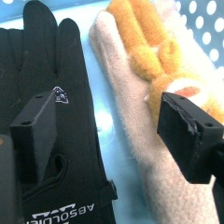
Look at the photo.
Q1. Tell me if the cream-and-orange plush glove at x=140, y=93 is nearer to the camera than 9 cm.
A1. Nope

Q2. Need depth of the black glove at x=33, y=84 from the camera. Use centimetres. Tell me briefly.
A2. Relative to the camera, the black glove at x=33, y=84 sits at a depth of 13.9 cm.

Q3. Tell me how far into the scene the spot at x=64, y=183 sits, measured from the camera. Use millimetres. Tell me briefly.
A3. The range from the camera to the spot at x=64, y=183 is 126 mm.

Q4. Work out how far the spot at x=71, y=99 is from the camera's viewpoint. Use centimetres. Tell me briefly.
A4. The spot at x=71, y=99 has a depth from the camera of 14.6 cm.

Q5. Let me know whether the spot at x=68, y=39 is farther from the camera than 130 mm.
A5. Yep

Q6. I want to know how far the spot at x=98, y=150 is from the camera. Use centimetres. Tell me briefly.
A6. The camera is separated from the spot at x=98, y=150 by 15.3 cm.

